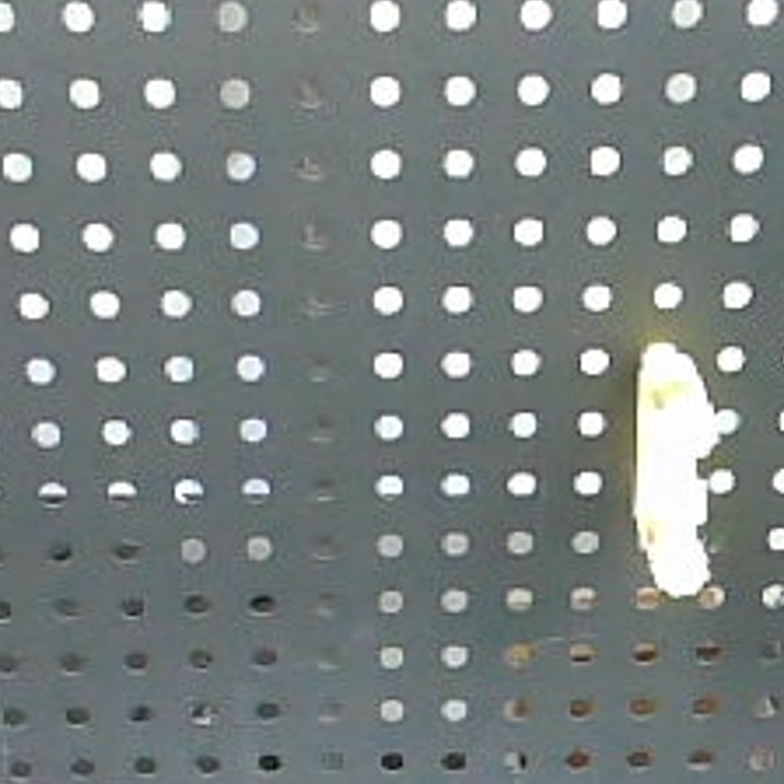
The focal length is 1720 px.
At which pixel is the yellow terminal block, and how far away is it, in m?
(670, 498), 0.367 m
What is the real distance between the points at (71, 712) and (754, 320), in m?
0.193
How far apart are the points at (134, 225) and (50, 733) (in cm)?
13.6
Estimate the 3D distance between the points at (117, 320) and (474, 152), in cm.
8.8
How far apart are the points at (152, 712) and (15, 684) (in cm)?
3.4
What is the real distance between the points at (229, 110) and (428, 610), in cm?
13.1
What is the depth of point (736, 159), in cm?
37.2
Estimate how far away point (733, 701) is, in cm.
43.4
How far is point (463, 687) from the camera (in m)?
0.434
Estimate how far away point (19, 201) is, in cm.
37.2
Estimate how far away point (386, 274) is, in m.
0.385
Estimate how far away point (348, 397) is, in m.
0.398
